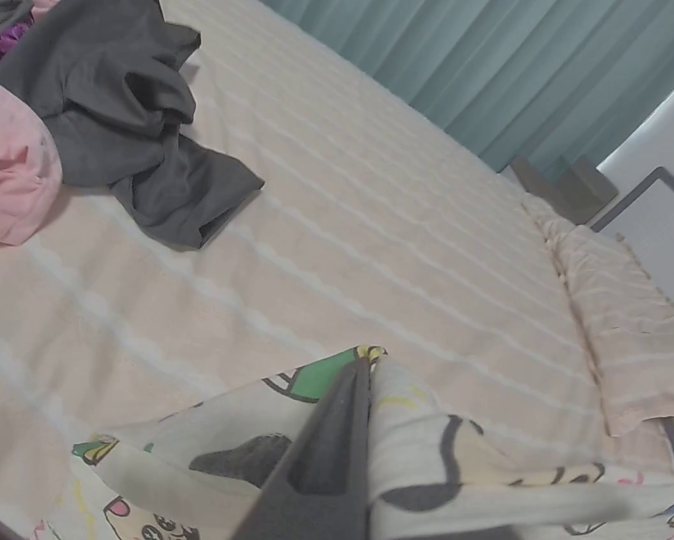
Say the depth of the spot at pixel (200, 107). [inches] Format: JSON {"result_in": 16}
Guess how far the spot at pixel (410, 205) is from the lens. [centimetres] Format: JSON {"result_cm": 57}
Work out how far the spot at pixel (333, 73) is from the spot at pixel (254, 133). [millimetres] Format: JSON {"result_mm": 478}
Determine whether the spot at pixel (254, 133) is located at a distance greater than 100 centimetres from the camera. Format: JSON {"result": false}
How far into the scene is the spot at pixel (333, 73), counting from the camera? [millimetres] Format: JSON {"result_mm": 785}
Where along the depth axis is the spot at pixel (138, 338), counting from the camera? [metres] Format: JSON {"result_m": 0.23}
